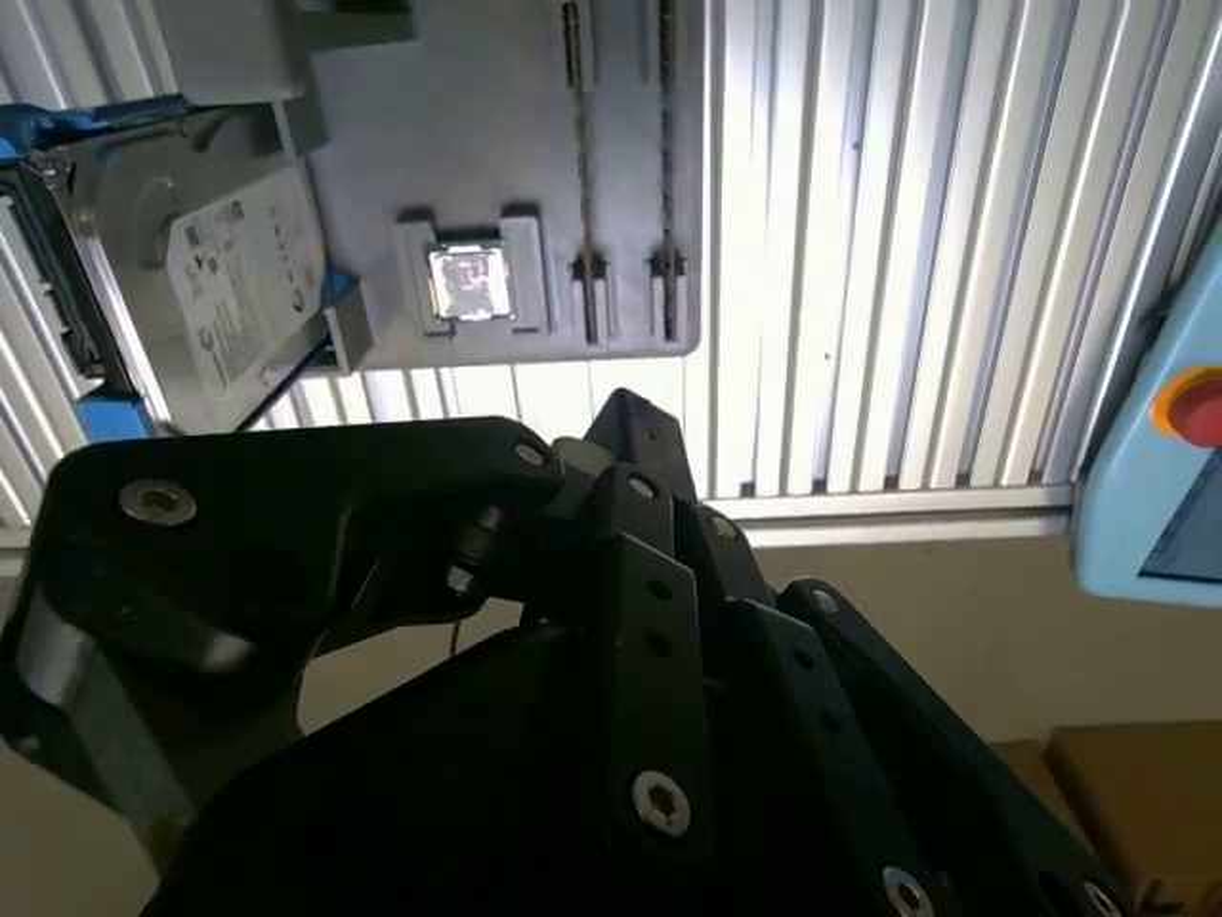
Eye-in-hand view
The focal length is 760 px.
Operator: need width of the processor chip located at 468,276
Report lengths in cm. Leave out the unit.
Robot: 3.5
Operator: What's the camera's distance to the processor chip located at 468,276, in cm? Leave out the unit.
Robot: 33.9
